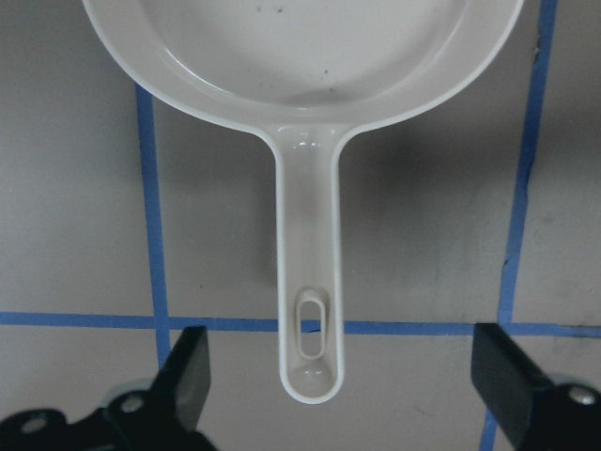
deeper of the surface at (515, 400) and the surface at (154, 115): the surface at (154, 115)
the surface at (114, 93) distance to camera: 10.5 inches
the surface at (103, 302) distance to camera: 11.8 inches
